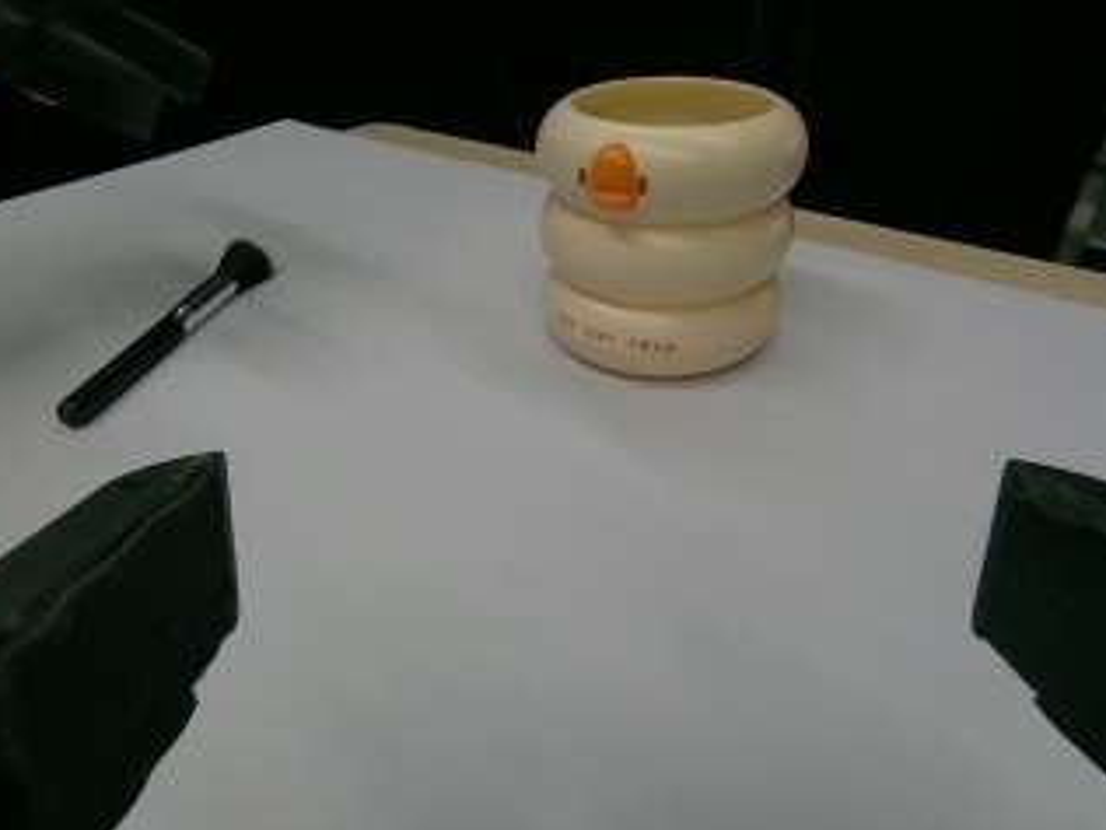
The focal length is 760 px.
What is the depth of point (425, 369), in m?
0.33
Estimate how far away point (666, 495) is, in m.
0.25
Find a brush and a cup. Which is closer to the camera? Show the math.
Brush: at (162, 344), depth: about 34.3 cm
Cup: at (673, 225), depth: about 27.0 cm
Depths: 27.0 < 34.3
Answer: cup
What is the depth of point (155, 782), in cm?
18.1
